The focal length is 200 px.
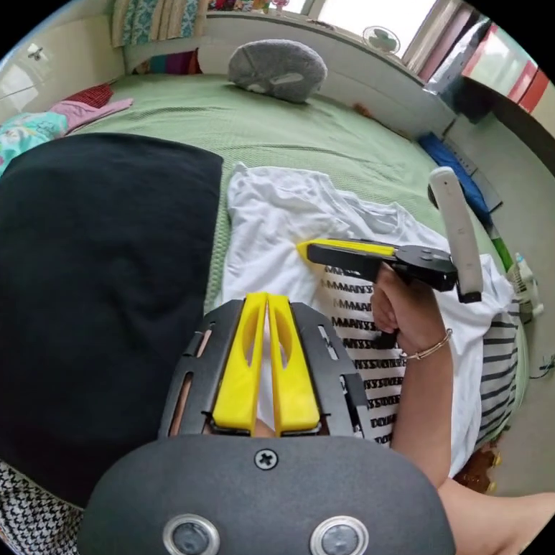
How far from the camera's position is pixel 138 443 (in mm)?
109

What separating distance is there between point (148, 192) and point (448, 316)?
2.003 ft

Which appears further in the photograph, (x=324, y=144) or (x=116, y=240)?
(x=324, y=144)

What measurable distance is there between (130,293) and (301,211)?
340mm

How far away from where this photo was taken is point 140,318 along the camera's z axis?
0.541ft

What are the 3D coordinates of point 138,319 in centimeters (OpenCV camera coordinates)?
(-13.4, 3.6, 16.4)

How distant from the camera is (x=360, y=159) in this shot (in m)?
0.693

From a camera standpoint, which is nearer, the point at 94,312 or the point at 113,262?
the point at 94,312

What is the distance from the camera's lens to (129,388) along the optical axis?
0.130 m

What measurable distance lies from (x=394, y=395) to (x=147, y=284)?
406 mm

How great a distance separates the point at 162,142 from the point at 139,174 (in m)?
0.081

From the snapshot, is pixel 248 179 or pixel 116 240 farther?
pixel 248 179

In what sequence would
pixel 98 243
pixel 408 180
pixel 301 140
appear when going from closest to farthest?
1. pixel 98 243
2. pixel 301 140
3. pixel 408 180

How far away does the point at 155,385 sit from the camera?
146mm

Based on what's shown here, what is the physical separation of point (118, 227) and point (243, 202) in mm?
222

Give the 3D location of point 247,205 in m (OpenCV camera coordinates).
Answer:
(-0.053, -0.130, 0.353)

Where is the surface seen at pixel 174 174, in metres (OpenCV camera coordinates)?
(-0.137, -0.145, 0.238)

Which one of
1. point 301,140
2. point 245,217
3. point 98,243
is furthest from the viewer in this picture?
point 301,140

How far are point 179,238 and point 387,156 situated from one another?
105.9 centimetres

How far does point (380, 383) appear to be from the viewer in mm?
288

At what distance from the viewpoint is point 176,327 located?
18.8cm

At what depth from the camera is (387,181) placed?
2.142 feet

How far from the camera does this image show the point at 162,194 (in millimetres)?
220
